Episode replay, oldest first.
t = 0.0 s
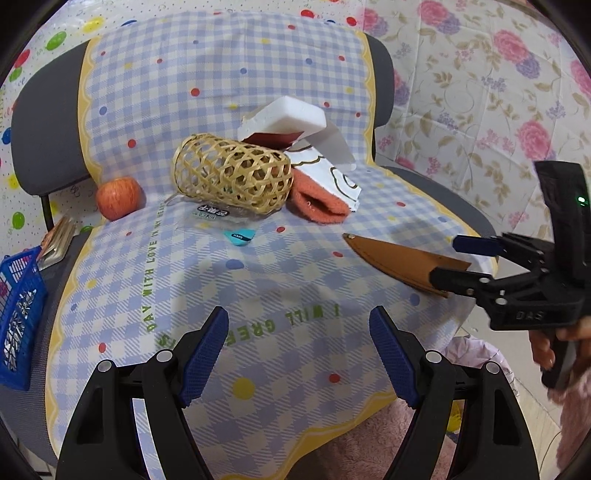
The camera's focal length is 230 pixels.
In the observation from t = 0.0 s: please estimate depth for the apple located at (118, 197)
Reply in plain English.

About 25.6 cm from the camera.

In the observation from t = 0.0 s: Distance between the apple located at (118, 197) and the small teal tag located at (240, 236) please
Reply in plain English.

About 22.7 cm, straight-line.

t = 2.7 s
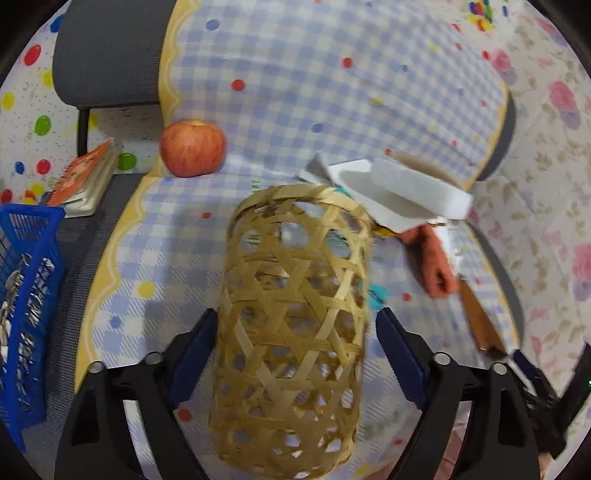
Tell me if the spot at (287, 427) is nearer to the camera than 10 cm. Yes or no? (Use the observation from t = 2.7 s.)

yes

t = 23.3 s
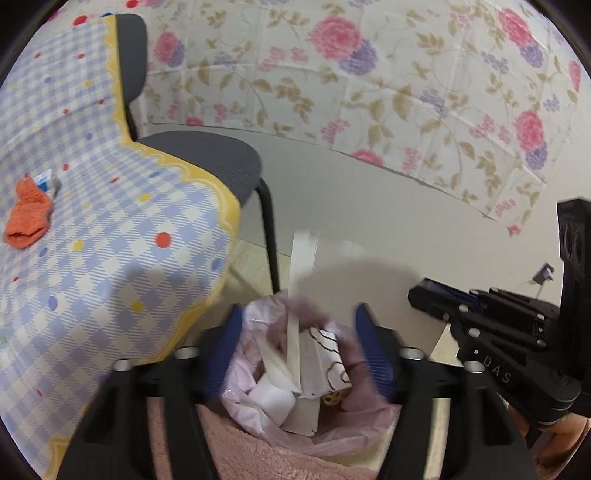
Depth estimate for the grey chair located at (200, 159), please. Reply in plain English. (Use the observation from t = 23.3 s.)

It's 25.6 cm away.

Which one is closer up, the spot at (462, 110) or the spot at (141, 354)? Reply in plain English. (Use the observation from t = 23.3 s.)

The spot at (141, 354) sits closer.

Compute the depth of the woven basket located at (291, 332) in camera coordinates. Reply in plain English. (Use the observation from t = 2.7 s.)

The woven basket located at (291, 332) sits about 8.1 cm away.

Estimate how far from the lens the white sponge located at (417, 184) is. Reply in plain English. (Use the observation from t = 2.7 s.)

Estimated at 18.5 cm.

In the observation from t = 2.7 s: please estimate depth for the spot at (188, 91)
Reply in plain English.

The spot at (188, 91) sits about 18.7 cm away.

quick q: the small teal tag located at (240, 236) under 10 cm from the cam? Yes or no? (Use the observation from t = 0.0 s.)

no

